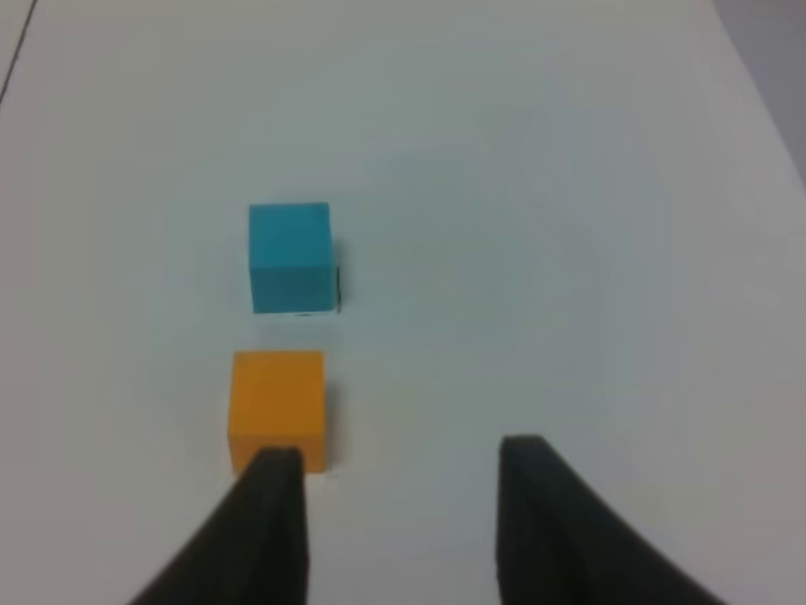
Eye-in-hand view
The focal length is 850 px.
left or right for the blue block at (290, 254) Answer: left
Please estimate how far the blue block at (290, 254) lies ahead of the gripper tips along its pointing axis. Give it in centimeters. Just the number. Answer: 27.7
